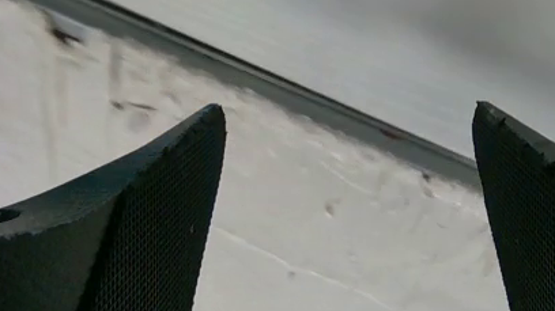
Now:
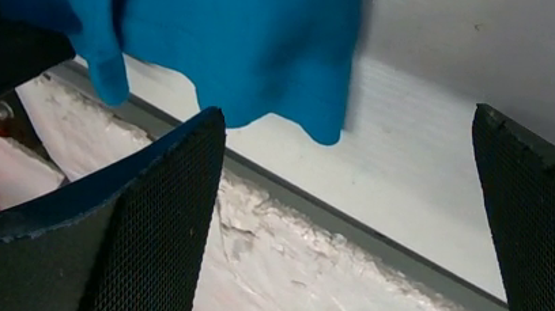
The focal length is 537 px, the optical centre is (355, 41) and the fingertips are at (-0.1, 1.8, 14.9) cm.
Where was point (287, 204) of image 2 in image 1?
[197, 66]
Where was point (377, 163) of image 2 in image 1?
[304, 1]
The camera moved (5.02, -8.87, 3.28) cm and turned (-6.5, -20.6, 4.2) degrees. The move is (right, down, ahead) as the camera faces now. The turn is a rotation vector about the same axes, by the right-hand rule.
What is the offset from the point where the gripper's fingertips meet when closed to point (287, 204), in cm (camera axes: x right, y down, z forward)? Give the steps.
Match in image 1: (197, 66)
Lens distortion: small
With the camera's turn undone = (197, 66) rotated by (6.5, 20.6, -4.2) degrees = (394, 9)
Shift in y = 9 - 204 = -195 px
Pixels from centre = 9 - 41 = -32 px
Depth = (focal length * move down - pixels from centre * move ahead) / shift = (537 * (-8.87) - (-32) * 3.28) / (-195) = (-4763.19 - (-104.96)) / (-195) = -4658.23 / (-195) = 23.9 cm
Right of the camera = (x - centre x) * depth / focal length = (287 - 355) * 23.9 / 537 = -3.0 cm
Down from the camera = (y - centre y) * depth / focal length = (204 - 41) * 23.9 / 537 = 7.3 cm
From the fingertips = (right, down, depth) - fingertips = (-3.0, 7.3, 23.9) - (-0.1, 1.8, 14.9) = (-2.9, 5.5, 9.0) cm
Between the fingers? no
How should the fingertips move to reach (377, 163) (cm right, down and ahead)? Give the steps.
Match in image 1: (304, 1)
Lens distortion: small
With the camera's turn undone = (304, 1) rotated by (6.5, 20.6, -4.2) degrees = (496, -67)
Shift in y = -67 - 163 = -230 px
Pixels from centre = -67 - 41 = -108 px
Depth = (focal length * move down - pixels from centre * move ahead) / shift = (537 * (-8.87) - (-108) * 3.28) / (-230) = (-4763.19 - (-354.24)) / (-230) = -4408.95 / (-230) = 19.2 cm
Right of the camera = (x - centre x) * depth / focal length = (377 - 355) * 19.2 / 537 = 0.8 cm
Down from the camera = (y - centre y) * depth / focal length = (163 - 41) * 19.2 / 537 = 4.4 cm
From the fingertips = (right, down, depth) - fingertips = (0.8, 4.4, 19.2) - (-0.1, 1.8, 14.9) = (0.9, 2.6, 4.3) cm
Between the fingers? no
